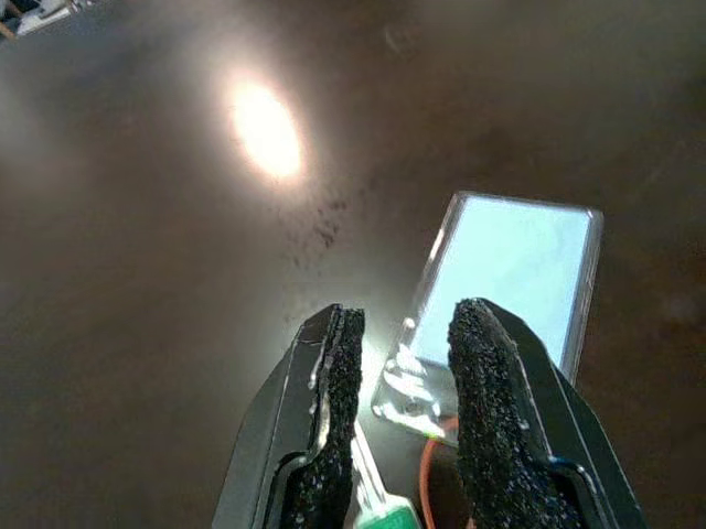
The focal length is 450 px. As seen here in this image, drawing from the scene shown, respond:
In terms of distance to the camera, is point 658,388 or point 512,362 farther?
point 658,388

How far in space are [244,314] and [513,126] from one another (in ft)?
0.526

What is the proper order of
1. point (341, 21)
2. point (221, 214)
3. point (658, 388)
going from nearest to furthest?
1. point (658, 388)
2. point (221, 214)
3. point (341, 21)

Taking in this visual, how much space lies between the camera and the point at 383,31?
302 mm

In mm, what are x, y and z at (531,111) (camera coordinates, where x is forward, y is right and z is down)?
(226, 89, -76)

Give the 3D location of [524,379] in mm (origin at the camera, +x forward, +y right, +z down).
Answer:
(76, 29, 20)

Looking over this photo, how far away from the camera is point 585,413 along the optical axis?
0.233 ft

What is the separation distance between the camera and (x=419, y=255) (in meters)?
0.195

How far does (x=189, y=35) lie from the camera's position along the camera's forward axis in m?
0.380

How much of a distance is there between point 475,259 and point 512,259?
0.014 m

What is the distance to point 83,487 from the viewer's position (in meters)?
0.185

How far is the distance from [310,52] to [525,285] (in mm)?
231

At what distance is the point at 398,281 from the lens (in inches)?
7.53

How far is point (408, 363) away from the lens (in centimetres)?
16.7

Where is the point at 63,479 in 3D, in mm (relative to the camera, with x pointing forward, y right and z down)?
(189, -124, 93)

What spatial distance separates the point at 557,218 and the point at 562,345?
57 millimetres

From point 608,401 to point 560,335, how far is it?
2.5 cm

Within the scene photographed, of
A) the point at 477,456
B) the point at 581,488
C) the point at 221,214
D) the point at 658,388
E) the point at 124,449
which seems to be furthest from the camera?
the point at 221,214

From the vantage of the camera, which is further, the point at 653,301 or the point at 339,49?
the point at 339,49

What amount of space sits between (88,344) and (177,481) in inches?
3.65

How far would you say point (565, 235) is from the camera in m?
0.178

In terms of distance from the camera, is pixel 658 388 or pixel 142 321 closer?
pixel 658 388

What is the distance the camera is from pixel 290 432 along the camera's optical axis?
7.0cm
